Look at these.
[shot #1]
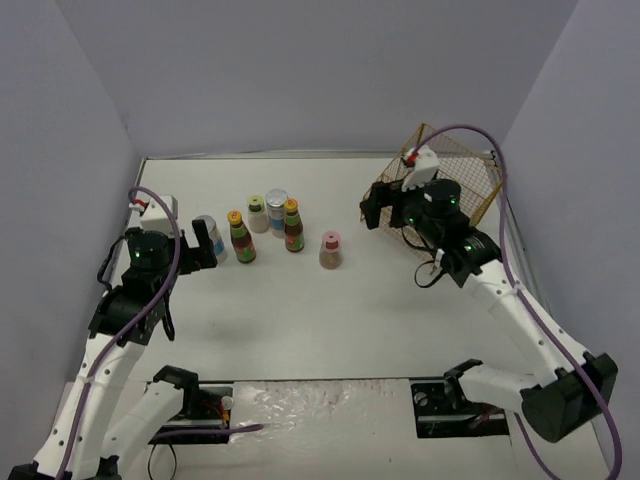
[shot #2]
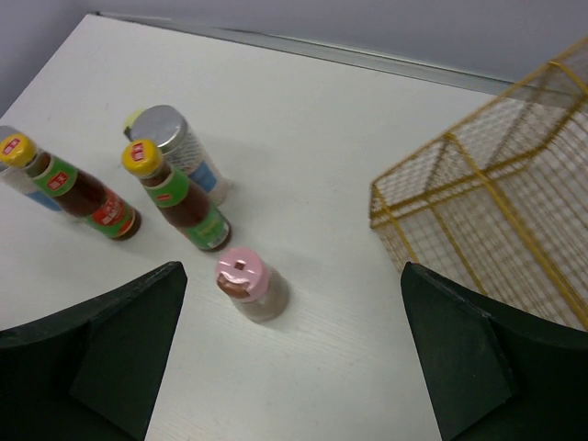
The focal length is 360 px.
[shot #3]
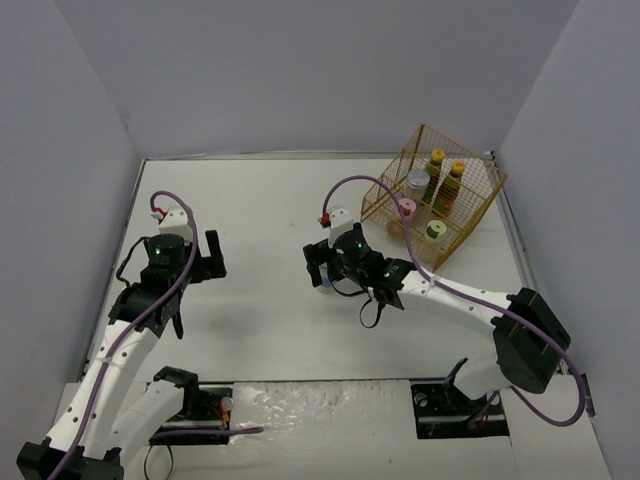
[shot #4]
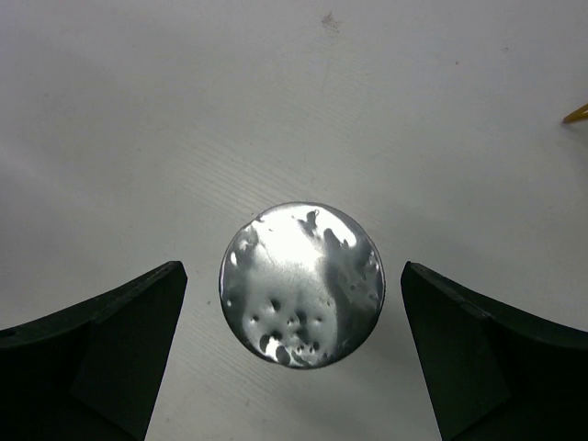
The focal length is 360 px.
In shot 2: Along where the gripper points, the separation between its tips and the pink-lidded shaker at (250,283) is 9 cm.
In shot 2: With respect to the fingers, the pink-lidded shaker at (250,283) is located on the left.
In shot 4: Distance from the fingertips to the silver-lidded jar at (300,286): 3 cm.
